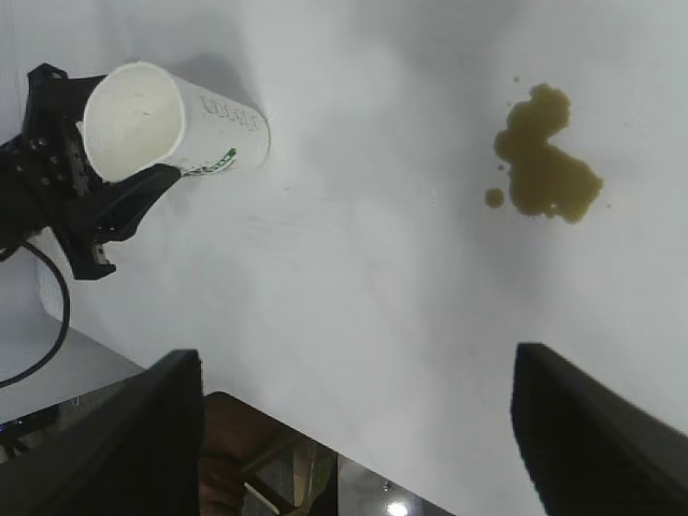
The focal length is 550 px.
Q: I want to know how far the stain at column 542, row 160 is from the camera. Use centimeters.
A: 30.1 centimeters
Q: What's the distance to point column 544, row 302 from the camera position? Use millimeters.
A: 313 millimeters
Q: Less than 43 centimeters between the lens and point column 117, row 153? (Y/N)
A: Y
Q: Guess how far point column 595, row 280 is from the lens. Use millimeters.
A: 295 millimeters
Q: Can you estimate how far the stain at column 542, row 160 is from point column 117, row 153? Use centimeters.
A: 24.8 centimeters
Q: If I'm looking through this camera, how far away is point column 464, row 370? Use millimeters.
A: 350 millimeters
